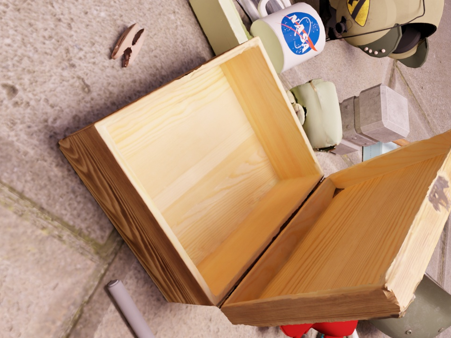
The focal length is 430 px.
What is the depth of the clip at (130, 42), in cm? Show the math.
Edges: (144, 28), (122, 66)
True span ≈ 5.3 cm
Span in pixels = √((144 - 122)² + (66 - 28)²) = 44 px
Depth = focal length × true span / span in pixels = 430 × 5.3 / 44 = 51.8 cm
